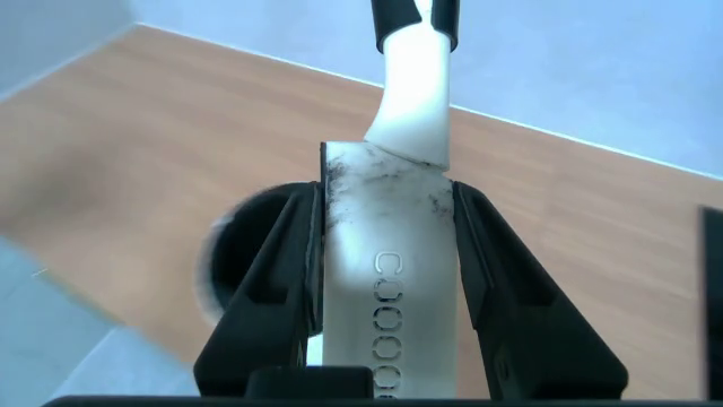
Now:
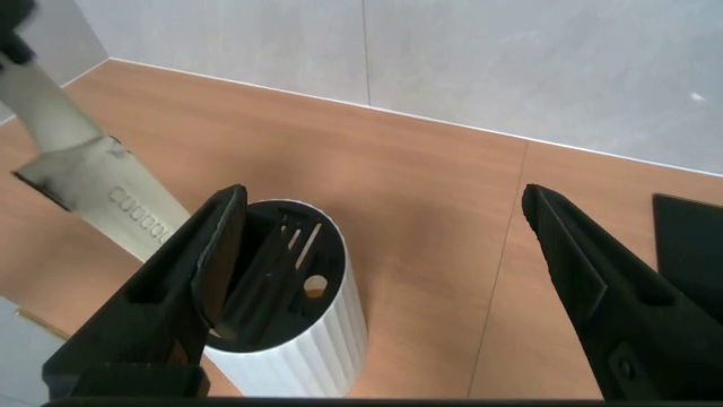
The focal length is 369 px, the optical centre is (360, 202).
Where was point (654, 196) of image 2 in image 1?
[702, 209]
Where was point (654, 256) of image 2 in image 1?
[697, 272]
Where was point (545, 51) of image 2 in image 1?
[600, 45]
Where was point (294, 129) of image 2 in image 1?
[322, 109]
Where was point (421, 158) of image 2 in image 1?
[454, 150]
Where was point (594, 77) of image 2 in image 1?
[652, 77]
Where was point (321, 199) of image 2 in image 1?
hidden
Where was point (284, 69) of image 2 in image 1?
[316, 46]
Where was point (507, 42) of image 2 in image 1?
[560, 33]
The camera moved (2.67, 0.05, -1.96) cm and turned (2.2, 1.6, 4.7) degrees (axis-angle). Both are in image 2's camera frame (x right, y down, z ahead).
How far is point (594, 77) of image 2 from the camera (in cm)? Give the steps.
In image 1: (652, 77)
Lens distortion: small
Corrected for the turn = (652, 77) rotated by (-2.2, -1.6, -4.7) degrees = (622, 73)
Shift in x = 622 - 594 = 28 px
Pixels from centre = 622 - 360 = 262 px
Depth = (focal length · move right - pixels from centre · move ahead) / shift = (369 · 2.67 - 262 · (-1.96)) / 28 = (985.23 - (-513.52)) / 28 = 1498.75 / 28 = 53.5 cm
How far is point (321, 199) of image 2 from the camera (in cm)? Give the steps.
In image 1: hidden, so can't triangulate
Estimated depth ≈ 63.8 cm
